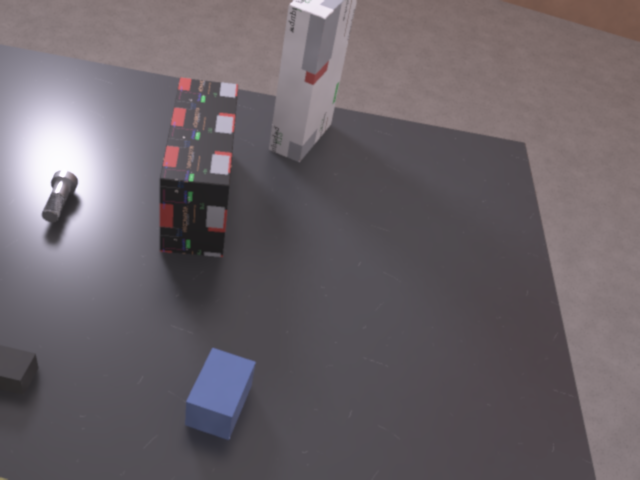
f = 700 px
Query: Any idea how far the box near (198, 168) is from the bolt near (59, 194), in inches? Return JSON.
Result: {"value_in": 6.0}
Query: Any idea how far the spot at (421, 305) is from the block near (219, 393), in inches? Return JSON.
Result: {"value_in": 9.0}
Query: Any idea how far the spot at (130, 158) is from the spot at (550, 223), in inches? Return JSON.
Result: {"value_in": 64.9}
